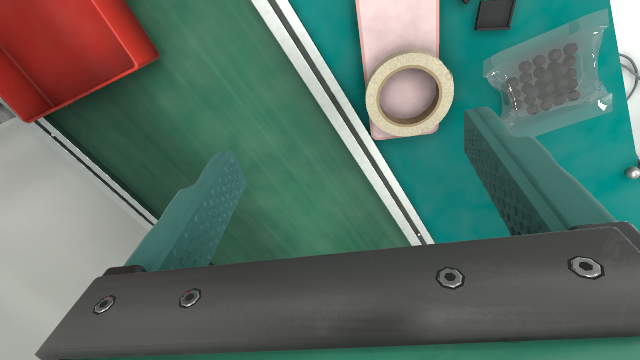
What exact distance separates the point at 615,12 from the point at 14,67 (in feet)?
4.391

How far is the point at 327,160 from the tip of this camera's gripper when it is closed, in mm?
257

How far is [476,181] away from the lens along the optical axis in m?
0.399

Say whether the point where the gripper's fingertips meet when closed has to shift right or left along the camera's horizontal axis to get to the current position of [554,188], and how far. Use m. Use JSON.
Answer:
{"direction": "right", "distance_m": 0.050}

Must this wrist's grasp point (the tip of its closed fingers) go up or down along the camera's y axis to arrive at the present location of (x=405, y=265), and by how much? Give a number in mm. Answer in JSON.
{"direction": "down", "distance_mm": 30}

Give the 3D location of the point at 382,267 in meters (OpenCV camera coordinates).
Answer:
(0.012, 0.017, 0.062)

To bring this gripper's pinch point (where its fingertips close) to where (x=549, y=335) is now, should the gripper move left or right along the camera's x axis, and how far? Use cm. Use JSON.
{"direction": "right", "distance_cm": 2.1}

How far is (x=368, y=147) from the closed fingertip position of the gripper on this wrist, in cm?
23.7

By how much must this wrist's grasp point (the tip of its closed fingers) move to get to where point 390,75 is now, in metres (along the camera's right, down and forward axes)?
(0.056, -0.087, 0.163)

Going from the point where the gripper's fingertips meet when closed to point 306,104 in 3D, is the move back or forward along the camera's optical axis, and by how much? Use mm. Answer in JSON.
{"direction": "forward", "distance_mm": 218}

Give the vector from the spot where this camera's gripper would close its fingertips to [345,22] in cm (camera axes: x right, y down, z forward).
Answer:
(1.3, -13.8, 16.4)

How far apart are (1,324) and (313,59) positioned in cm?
49.5

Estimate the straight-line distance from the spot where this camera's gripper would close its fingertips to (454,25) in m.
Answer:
0.235

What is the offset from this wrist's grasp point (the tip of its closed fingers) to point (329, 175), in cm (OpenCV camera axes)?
(0.1, 0.8, 26.8)

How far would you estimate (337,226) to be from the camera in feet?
1.532

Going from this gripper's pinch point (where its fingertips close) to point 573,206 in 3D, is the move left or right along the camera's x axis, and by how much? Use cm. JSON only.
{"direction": "right", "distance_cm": 5.0}

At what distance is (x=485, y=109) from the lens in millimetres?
130

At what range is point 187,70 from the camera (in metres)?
0.361

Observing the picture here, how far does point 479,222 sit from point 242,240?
33.9cm

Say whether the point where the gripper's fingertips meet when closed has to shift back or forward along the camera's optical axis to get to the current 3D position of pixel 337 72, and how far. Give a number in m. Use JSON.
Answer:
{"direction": "forward", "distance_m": 0.191}
